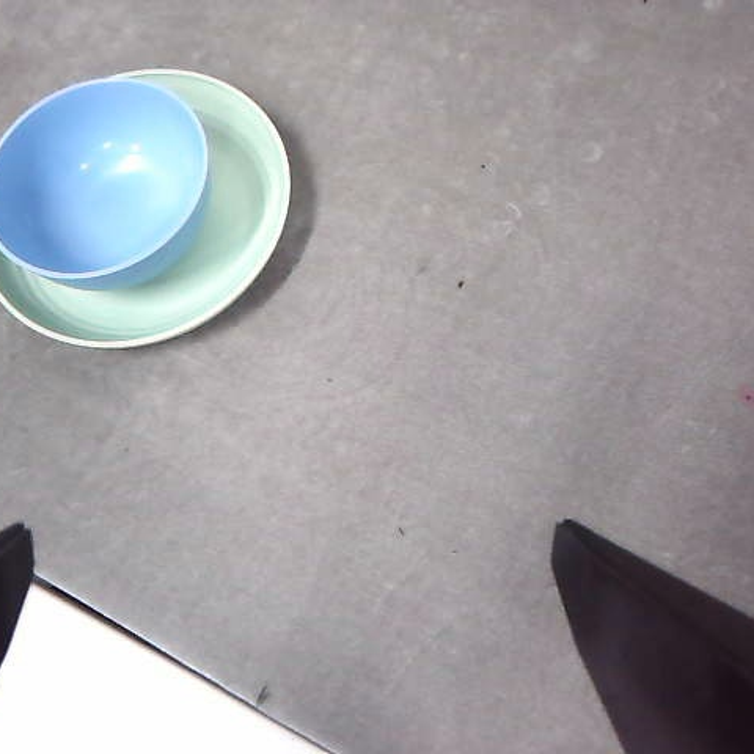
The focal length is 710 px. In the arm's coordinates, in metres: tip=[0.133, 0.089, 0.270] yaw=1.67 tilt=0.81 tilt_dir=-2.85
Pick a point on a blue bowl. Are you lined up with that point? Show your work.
Blue bowl: pixel (93, 200)
Going straight down, the gripper lands at: (390, 640)
Offset right in the image: about -0.175 m
Offset up in the image: about 0.267 m
Image right, in the arm's axes = (cos(yaw), sin(yaw)) = (cos(1.67), sin(1.67)) = (-0.099, 0.995)
Image up, in the arm's axes = (-sin(yaw), cos(yaw)) = (-0.995, -0.099)
Move = offset right * image right + offset up * image up = -0.175 * (-0.099, 0.995) + 0.267 * (-0.995, -0.099) = (-0.248, -0.201) m
Goal = tip + move = (0.133, 0.089) + (-0.248, -0.201) = (-0.115, -0.112) m
Length of the move = sqrt((-0.248)^2 + (-0.201)^2) = 0.319 m
Lined up (within 0.02 m)? 0.319 >= 0.02, so no
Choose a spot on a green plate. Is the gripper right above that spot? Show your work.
Green plate: pixel (250, 172)
Going straight down, the gripper lands at: (390, 640)
Offset right in the image: about -0.071 m
Offset up in the image: about 0.274 m
Image right, in the arm's axes = (cos(yaw), sin(yaw)) = (cos(1.67), sin(1.67)) = (-0.099, 0.995)
Image up, in the arm's axes = (-sin(yaw), cos(yaw)) = (-0.995, -0.099)
Move = offset right * image right + offset up * image up = -0.071 * (-0.099, 0.995) + 0.274 * (-0.995, -0.099) = (-0.266, -0.098) m
Goal = tip + move = (0.133, 0.089) + (-0.266, -0.098) = (-0.133, -0.009) m
Length of the move = sqrt((-0.266)^2 + (-0.098)^2) = 0.283 m
Lined up (within 0.02 m)? 0.283 >= 0.02, so no
